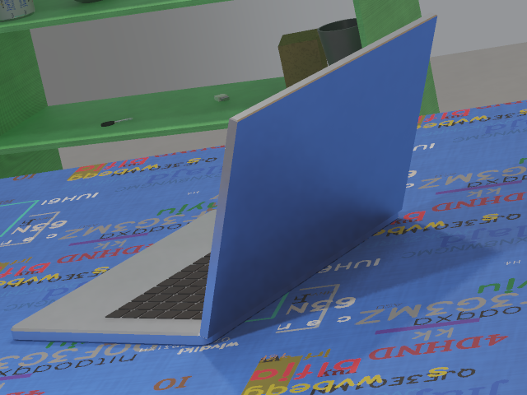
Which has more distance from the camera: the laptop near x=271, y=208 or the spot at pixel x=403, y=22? The spot at pixel x=403, y=22.
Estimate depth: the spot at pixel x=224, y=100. Roughly 3.37 m from the viewpoint.
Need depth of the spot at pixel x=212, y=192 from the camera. The spot at pixel x=212, y=192 sits about 2.18 m away.
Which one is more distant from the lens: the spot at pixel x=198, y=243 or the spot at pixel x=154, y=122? The spot at pixel x=154, y=122 is the more distant one.
